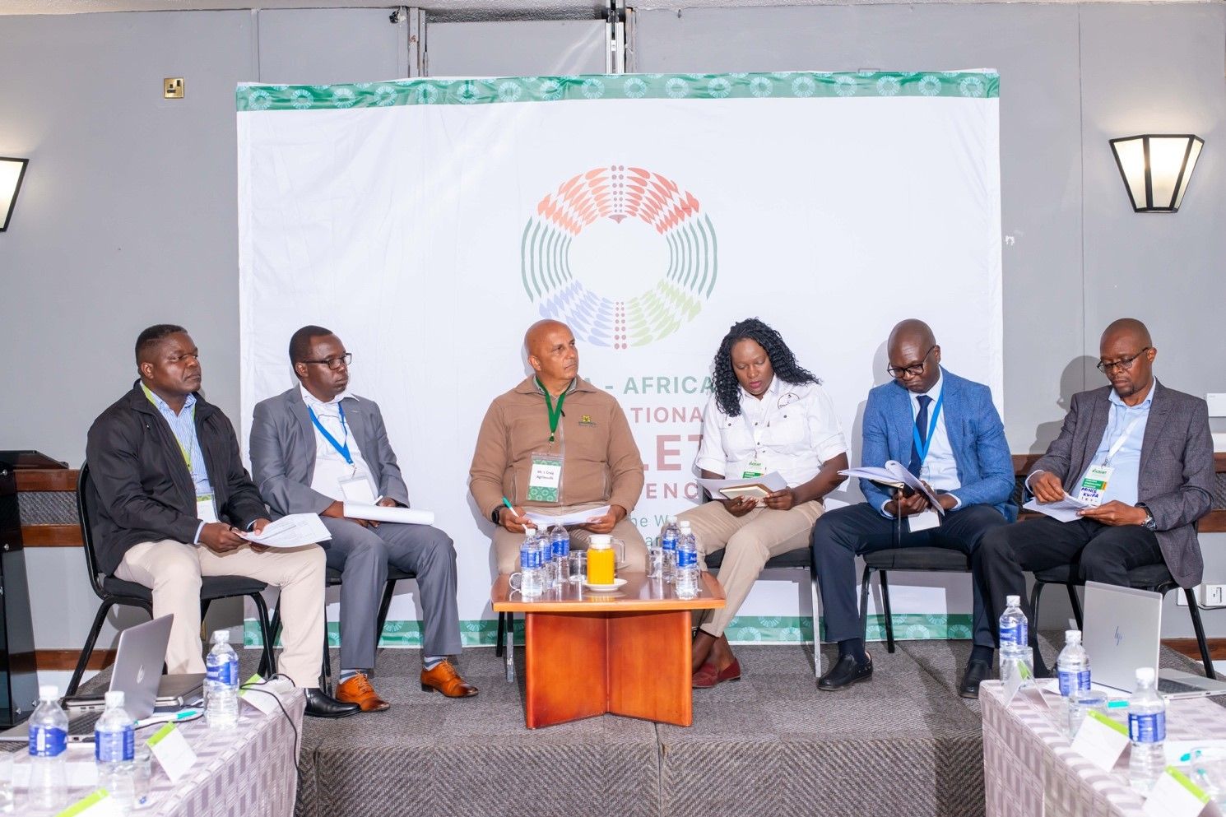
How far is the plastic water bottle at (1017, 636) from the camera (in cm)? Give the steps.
Edge pixels: (1015, 595), (1016, 688)
Physical size: about 21.6 cm
Size in the image = sqrt((1016 - 1015)^2 + (688 - 595)^2) = 93 px
Focal length: about 1090 px
Depth = focal length * physical size / size in the image = 1090 * 21.6 / 93 = 253.2 cm
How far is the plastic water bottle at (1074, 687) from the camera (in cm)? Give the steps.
Edge pixels: (1068, 629), (1075, 732)
Physical size: about 20.6 cm
Size in the image = sqrt((1075 - 1068)^2 + (732 - 629)^2) = 103 px
Depth = focal length * physical size / size in the image = 1090 * 20.6 / 103 = 218.0 cm
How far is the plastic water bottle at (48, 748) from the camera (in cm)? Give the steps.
Edge pixels: (48, 685), (48, 812)
Physical size: about 21.0 cm
Size in the image = 812 - 685 = 127 px
Depth = focal length * physical size / size in the image = 1090 * 21.0 / 127 = 180.2 cm
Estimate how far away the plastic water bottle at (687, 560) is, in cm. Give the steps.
Edge pixels: (688, 521), (685, 599)
Physical size: about 24.3 cm
Size in the image = sqrt((688 - 685)^2 + (599 - 521)^2) = 78 px
Depth = focal length * physical size / size in the image = 1090 * 24.3 / 78 = 339.6 cm
